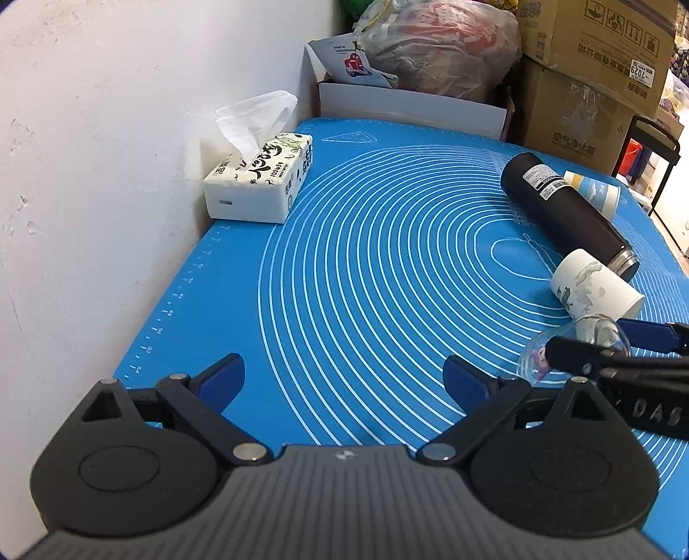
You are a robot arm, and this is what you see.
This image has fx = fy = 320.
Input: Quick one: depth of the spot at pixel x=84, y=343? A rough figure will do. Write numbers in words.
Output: Nineteen centimetres
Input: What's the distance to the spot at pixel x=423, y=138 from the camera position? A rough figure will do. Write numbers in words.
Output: Fifty centimetres
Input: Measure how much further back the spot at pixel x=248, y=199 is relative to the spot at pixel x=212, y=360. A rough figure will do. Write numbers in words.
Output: Nine centimetres
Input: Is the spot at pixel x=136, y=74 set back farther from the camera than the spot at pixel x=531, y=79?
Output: No
